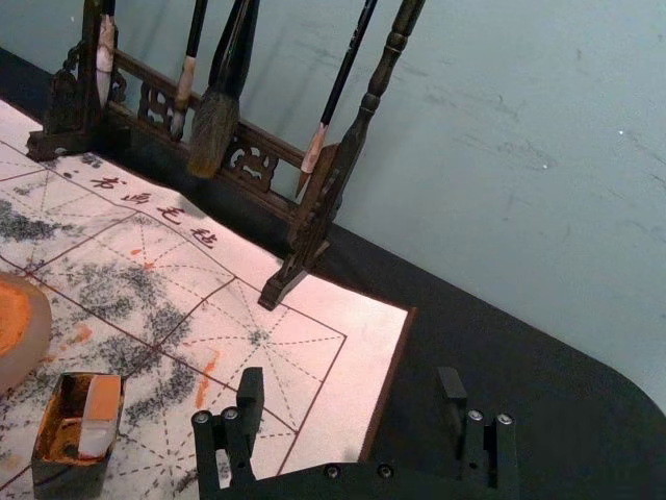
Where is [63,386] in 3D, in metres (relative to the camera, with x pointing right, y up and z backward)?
(-0.116, -0.059, -0.176)

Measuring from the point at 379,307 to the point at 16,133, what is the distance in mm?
372

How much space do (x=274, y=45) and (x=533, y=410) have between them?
415 millimetres

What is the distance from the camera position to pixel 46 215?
0.311 metres

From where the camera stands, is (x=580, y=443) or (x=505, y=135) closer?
(x=580, y=443)

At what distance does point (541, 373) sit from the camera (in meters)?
0.376

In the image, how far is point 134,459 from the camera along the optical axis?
0.652 feet

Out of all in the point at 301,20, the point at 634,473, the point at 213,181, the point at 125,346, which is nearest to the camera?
the point at 125,346

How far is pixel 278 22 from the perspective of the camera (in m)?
0.404

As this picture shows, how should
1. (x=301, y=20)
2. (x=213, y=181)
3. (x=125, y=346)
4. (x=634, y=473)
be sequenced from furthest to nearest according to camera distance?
1. (x=213, y=181)
2. (x=301, y=20)
3. (x=634, y=473)
4. (x=125, y=346)

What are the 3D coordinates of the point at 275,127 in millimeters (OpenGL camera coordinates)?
(-60, 134, -447)

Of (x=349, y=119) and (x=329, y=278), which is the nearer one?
(x=329, y=278)

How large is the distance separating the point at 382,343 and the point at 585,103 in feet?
0.880

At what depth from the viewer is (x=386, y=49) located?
25.7 centimetres

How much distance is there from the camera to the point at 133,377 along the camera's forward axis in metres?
0.233

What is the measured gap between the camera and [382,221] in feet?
1.472

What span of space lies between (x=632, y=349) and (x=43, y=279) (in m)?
0.528

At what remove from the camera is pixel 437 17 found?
1.176 feet

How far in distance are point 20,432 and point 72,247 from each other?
13.8 centimetres

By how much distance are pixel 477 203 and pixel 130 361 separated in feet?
1.099

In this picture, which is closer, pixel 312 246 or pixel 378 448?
pixel 378 448

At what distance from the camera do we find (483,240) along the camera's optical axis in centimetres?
42.3

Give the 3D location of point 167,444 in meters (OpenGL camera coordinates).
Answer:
(-0.084, -0.100, -0.209)
